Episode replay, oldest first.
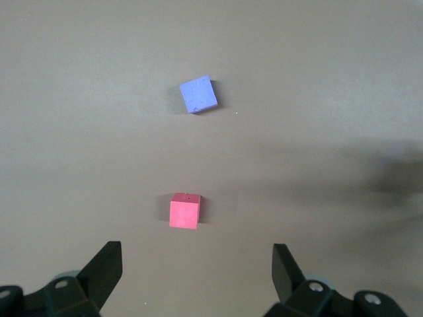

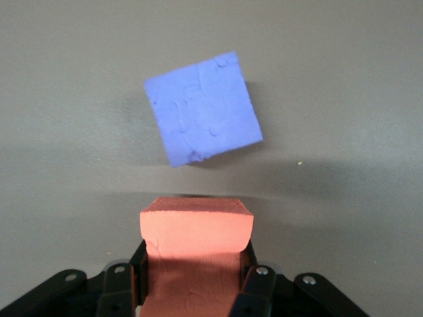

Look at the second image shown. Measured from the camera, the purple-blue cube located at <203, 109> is 16 centimetres away.
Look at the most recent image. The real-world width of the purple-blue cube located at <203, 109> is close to 6 centimetres.
